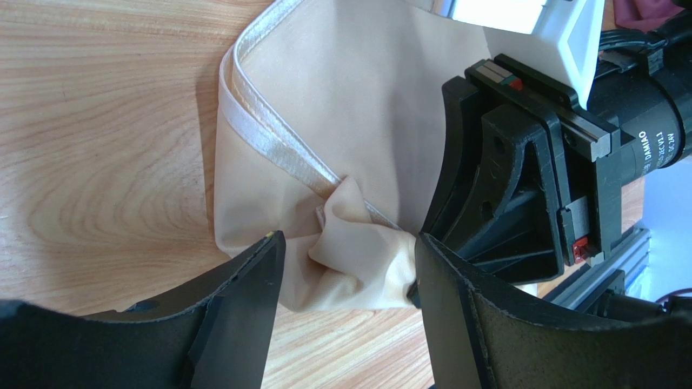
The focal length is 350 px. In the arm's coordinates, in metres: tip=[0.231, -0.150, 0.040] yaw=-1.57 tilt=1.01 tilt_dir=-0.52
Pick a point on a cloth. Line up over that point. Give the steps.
Cloth: pixel (339, 65)
Where the gripper would land: (318, 235)
Offset right in the picture ≈ 0.018 m
Offset up in the picture ≈ 0.085 m
Picture right, in the arm's axes = (cos(yaw), sin(yaw)) = (cos(-1.57), sin(-1.57)) = (0.001, -1.000)
Picture up, in the arm's axes = (-sin(yaw), cos(yaw)) = (1.000, 0.001)
Move = offset right * picture right + offset up * picture up = 0.018 * (0.001, -1.000) + 0.085 * (1.000, 0.001) = (0.085, -0.018) m
New position = tip + move = (0.231, -0.150) + (0.085, -0.018) = (0.316, -0.168) m
Length of the move = sqrt(0.085^2 + (-0.018)^2) = 0.087 m
Already lined up (within 0.02 m)? 0.087 >= 0.02, so no
